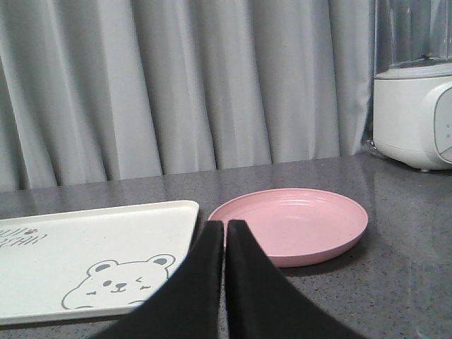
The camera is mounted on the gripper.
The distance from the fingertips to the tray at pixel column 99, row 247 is 41.0 cm.
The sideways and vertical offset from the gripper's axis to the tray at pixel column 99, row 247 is 16.8 cm left and 21.5 cm down.
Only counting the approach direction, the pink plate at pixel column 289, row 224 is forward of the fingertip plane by 30.7 cm.
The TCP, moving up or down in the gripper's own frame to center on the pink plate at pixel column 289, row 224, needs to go 18.2 cm down.
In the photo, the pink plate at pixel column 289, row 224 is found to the right of the gripper.
